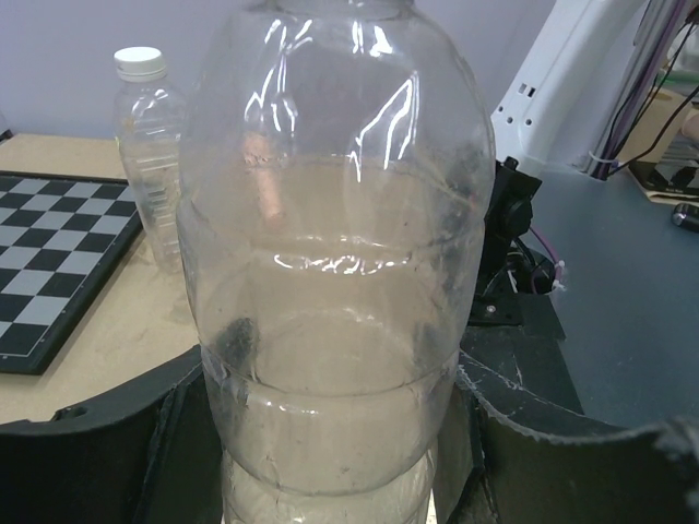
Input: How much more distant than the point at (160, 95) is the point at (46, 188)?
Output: 7.5 inches
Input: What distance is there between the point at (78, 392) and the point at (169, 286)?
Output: 5.6 inches
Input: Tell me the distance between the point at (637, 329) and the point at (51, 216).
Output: 27.6 inches
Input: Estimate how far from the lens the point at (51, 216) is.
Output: 20.6 inches
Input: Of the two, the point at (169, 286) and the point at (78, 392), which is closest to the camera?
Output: the point at (78, 392)
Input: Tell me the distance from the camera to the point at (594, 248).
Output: 22.3 inches
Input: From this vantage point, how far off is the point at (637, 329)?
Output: 18.2 inches
